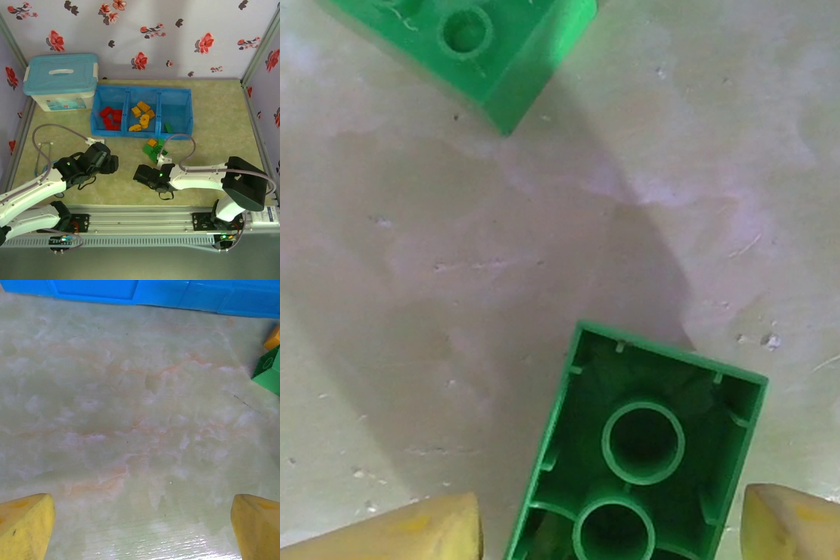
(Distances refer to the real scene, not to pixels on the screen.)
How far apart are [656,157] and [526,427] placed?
0.196 ft

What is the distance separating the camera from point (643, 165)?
114 mm

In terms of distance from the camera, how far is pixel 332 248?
0.122 meters

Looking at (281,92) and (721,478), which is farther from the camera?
(281,92)

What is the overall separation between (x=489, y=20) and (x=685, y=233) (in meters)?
0.052

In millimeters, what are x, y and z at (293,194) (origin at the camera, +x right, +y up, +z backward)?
(-55, 18, -124)

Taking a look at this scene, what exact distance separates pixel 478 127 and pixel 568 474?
7.0 cm

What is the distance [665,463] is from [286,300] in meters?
0.085

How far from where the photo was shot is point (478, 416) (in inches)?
4.56

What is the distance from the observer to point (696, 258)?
0.365 feet

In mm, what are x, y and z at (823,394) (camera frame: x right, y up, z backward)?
(51, -22, -107)

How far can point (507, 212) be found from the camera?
0.117m

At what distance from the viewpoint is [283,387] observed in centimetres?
12.2

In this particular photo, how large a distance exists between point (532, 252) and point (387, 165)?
36 mm

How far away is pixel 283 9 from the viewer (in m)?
0.126

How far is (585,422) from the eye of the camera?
9.7cm

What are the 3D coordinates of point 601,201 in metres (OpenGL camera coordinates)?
(0.008, 0.016, -0.115)

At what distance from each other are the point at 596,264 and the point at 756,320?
33 mm

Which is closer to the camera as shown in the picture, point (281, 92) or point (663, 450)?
point (663, 450)

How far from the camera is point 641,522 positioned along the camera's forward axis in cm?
9.2
